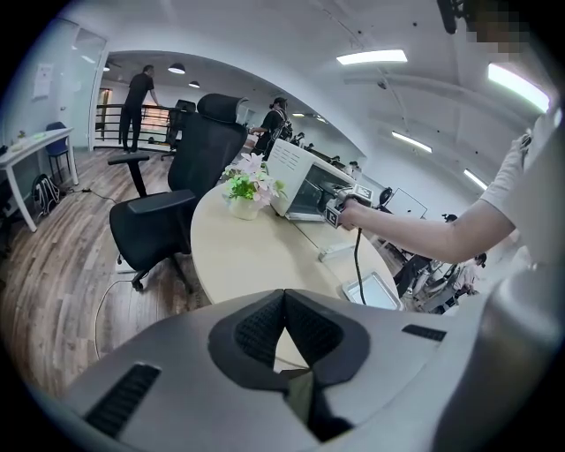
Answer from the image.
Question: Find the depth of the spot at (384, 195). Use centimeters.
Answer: 155.9 centimeters

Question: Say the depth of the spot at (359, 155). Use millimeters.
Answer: 4793 millimeters

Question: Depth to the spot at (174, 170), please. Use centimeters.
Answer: 68.1 centimeters

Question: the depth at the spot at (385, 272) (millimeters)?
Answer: 588 millimeters

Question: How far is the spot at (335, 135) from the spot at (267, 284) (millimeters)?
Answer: 5721 millimeters

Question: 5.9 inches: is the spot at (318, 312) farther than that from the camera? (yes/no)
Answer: no

